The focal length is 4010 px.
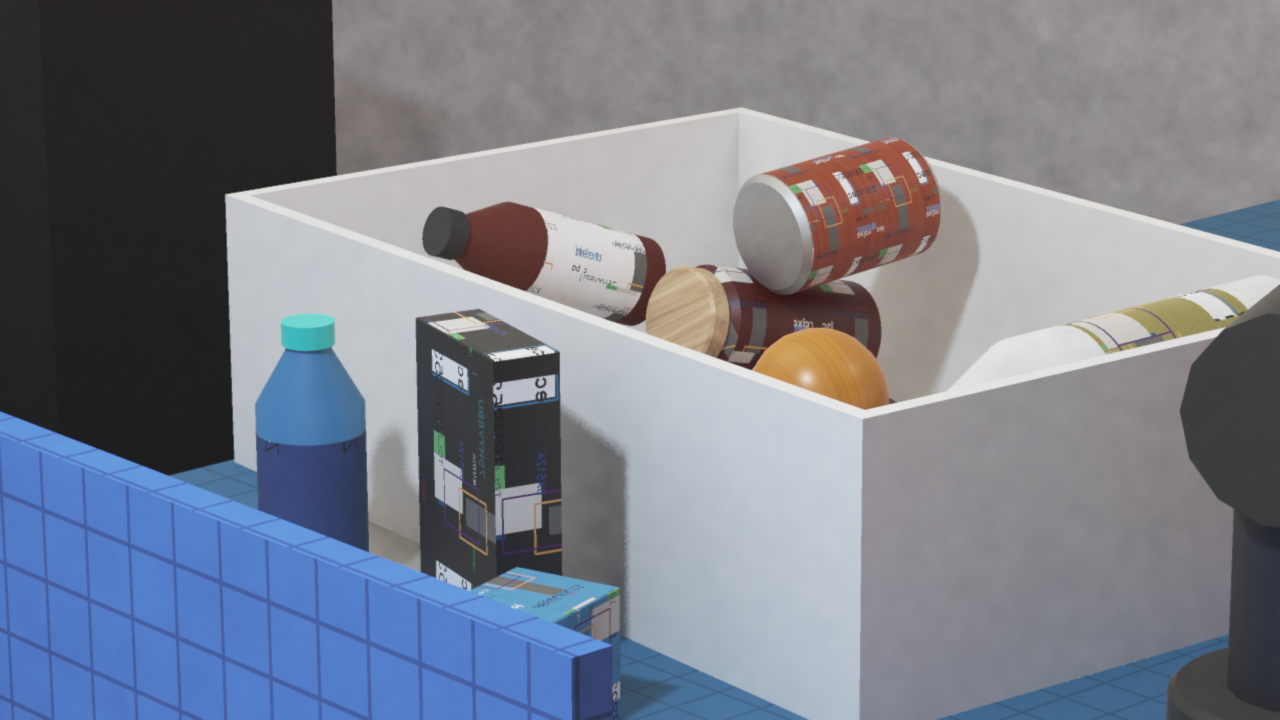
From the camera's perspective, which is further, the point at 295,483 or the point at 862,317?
the point at 862,317

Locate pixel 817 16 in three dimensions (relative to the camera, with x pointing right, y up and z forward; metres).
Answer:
(0.243, 0.470, 5.489)

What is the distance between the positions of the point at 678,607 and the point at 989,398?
0.218m

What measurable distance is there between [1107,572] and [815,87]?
344.9 centimetres

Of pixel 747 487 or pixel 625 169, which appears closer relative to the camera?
pixel 747 487

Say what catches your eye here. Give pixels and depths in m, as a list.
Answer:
- can (837, 215): 2.378 m
- box (487, 449): 2.069 m

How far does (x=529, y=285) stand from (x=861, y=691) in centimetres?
46.5

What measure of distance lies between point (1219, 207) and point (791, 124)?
2835 millimetres

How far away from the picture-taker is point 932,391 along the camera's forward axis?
8.333 feet

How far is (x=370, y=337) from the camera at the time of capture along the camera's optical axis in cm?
232.9

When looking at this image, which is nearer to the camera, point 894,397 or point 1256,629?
point 1256,629

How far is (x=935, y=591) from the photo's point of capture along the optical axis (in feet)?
6.659

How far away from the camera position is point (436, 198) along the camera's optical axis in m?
2.518

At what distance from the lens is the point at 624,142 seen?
2.599m

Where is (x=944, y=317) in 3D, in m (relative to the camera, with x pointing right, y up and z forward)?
(0.191, 0.027, 2.518)

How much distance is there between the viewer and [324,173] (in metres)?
4.555

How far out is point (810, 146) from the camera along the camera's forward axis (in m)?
2.597

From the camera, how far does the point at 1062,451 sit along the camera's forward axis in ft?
6.769
